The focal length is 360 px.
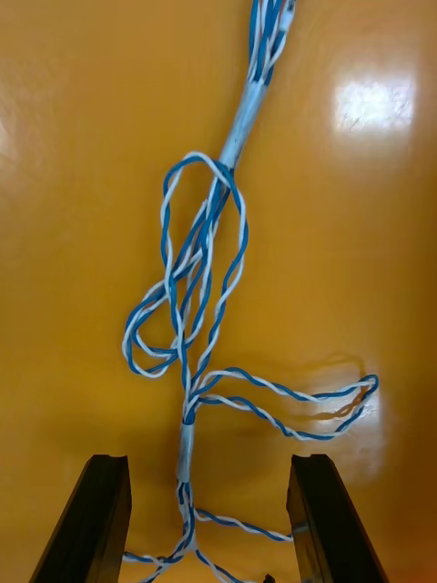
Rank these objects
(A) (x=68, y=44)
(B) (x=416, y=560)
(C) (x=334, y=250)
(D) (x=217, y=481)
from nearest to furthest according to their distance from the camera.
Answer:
1. (A) (x=68, y=44)
2. (C) (x=334, y=250)
3. (D) (x=217, y=481)
4. (B) (x=416, y=560)

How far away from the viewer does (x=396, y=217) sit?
0.10 meters

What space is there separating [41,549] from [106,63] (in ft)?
0.48

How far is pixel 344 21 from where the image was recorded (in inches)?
3.13

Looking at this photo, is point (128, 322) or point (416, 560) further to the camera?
point (416, 560)

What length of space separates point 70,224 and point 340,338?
0.263ft

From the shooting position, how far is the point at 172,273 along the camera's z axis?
0.09 metres

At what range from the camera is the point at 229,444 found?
114 mm

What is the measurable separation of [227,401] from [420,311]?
0.06 metres

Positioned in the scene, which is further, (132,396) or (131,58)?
(132,396)

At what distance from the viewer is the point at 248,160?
0.285 feet

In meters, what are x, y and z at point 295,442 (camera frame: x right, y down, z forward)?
(0.027, 0.049, 0.116)

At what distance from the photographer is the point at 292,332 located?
10.3cm

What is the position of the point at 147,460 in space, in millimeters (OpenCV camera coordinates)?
(-20, 53, 112)

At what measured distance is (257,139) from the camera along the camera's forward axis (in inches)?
3.37

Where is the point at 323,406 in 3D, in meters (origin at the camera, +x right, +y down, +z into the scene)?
(0.035, 0.036, 0.112)

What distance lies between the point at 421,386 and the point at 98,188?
11.3 cm

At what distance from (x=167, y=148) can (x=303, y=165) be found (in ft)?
0.11

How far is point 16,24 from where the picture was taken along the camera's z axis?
0.07 metres

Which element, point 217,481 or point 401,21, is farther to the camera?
point 217,481

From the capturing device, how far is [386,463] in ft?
0.40

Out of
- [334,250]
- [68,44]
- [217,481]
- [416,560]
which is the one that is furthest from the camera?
[416,560]

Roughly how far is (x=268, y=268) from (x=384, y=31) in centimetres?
6.0
